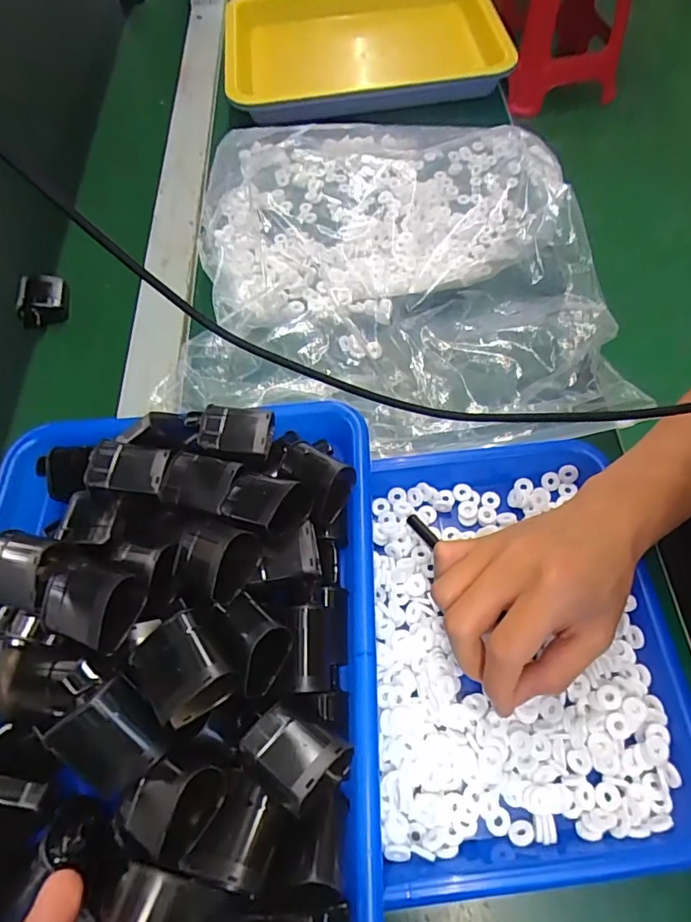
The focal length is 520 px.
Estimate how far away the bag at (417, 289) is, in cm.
46.5
